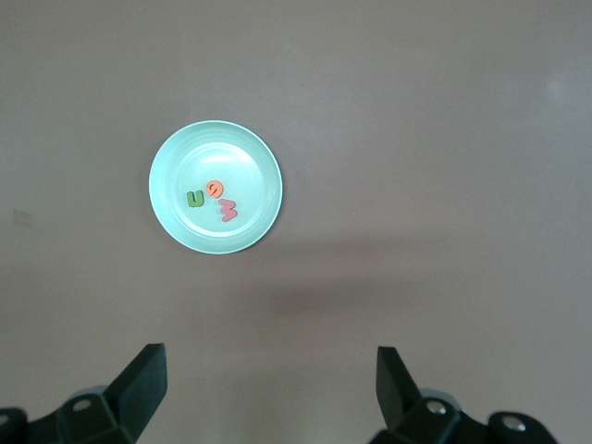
Vertical direction from the gripper axis to the blue plate at (213, 157) in wrist view = up
the blue plate at (213, 157) lateral displacement relative to the gripper (mm) = left 115
the blue plate at (213, 157) forward offset from the gripper tips along the approach axis (mm) = 400
